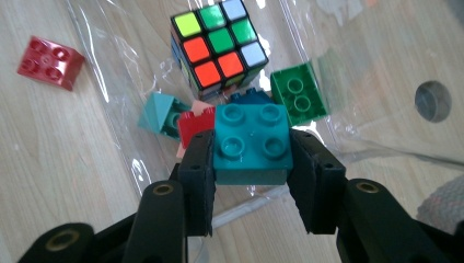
Out of the puzzle cube at (219, 46) and the green block at (299, 94), the one further from the camera is the green block.
The physical width of the green block at (299, 94) comes out to 3.4 centimeters.
The pale teal block at (158, 113) and the green block at (299, 94) sit about 11.5 centimeters from each other.
Between the smaller red block at (193, 121) and the pale teal block at (158, 113), the one more in the foreground is the smaller red block.
